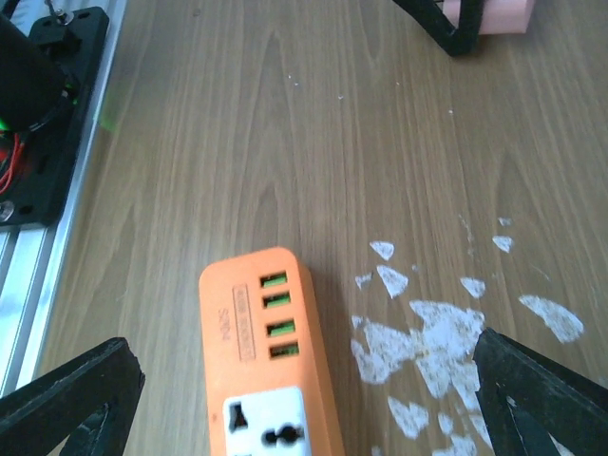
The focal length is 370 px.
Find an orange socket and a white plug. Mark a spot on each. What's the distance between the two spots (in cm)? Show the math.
Orange socket: pixel (271, 404), depth ≈ 14.8 cm
White plug: pixel (264, 423), depth ≈ 14.6 cm
Gap across the image ≈ 0.7 cm
Depth gap = 14.8 − 14.6 = 0.2 cm
Distance = √(gap across the image² + depth gap²) = √(0.7² + 0.2²) = 0.7 cm
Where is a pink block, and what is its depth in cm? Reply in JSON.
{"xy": [505, 16], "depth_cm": 19.8}
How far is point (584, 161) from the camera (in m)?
0.190
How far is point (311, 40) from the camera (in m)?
0.259
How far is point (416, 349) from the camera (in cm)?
17.4
